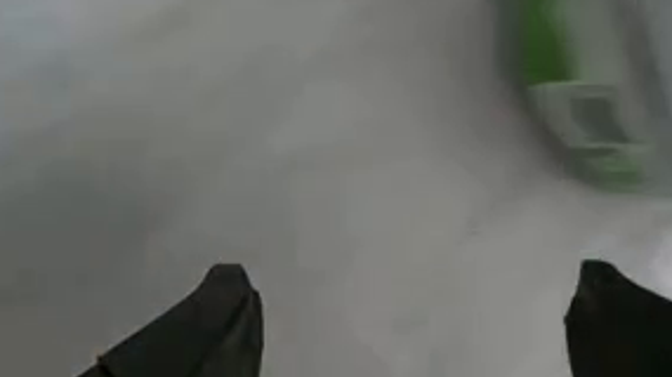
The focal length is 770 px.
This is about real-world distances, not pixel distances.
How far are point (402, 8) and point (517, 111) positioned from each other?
0.032 m

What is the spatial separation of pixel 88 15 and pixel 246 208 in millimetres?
38

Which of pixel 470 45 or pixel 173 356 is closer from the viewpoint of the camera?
pixel 173 356

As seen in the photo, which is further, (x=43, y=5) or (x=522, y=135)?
(x=522, y=135)

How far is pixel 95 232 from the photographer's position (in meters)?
0.115

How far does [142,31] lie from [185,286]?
0.132 ft

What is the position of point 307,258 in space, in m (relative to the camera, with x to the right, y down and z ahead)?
(-0.005, 0.012, 0.131)

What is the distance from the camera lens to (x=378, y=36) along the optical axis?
134mm

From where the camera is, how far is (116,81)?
0.114 meters

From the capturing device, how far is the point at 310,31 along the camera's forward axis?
0.128m

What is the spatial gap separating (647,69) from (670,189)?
0.089 feet

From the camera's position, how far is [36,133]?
0.110 meters

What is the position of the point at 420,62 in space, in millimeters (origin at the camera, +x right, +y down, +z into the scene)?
(15, -23, 138)

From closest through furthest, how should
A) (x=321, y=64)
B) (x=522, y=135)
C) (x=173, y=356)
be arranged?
1. (x=173, y=356)
2. (x=321, y=64)
3. (x=522, y=135)

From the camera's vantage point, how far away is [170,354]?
0.255 ft

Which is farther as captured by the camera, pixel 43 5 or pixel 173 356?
pixel 43 5

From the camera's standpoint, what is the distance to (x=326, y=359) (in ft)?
0.438

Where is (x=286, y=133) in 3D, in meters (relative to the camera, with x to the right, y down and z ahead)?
(-0.008, -0.009, 0.127)

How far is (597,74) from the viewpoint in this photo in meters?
0.132

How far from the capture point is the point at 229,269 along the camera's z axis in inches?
4.17

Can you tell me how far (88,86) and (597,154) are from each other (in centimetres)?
9.3

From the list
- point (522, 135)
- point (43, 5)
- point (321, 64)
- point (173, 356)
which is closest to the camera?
point (173, 356)
